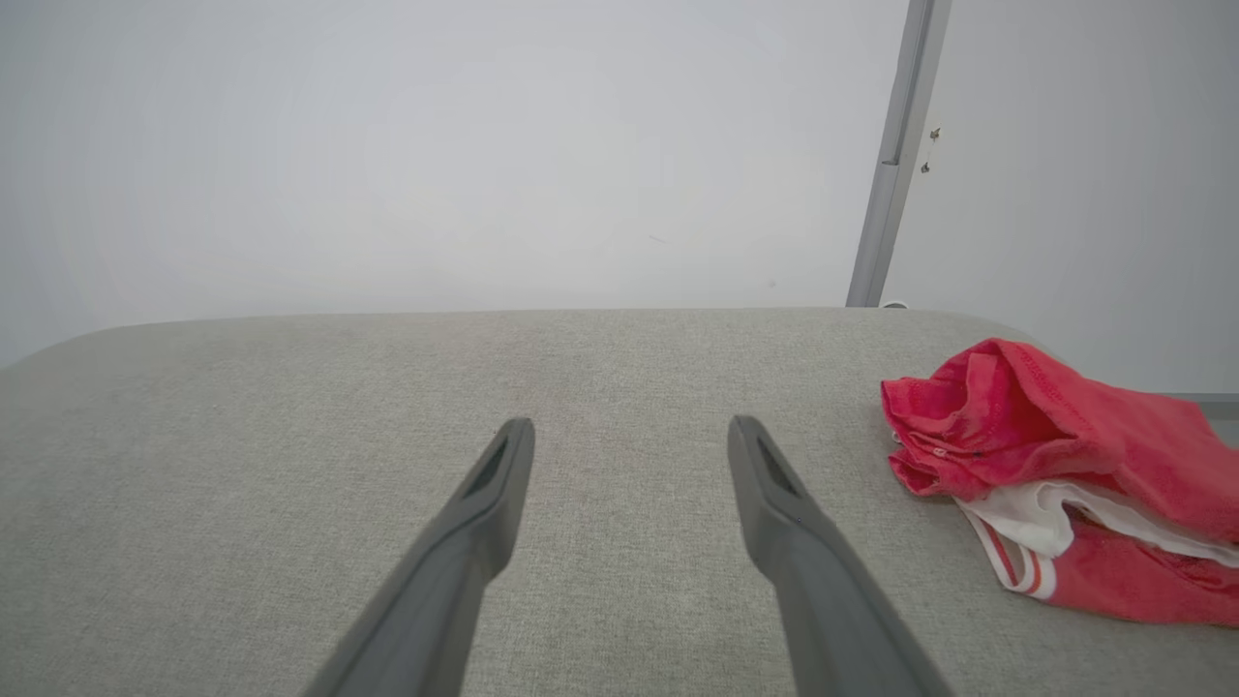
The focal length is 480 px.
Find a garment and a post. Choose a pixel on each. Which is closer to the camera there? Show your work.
Garment: pixel (1064, 464), depth ≈ 19.0 cm
Post: pixel (896, 154), depth ≈ 54.4 cm
Compare the depths: 19.0 < 54.4
Answer: garment
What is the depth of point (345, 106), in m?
0.551
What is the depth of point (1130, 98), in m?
0.492
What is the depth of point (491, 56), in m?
0.515
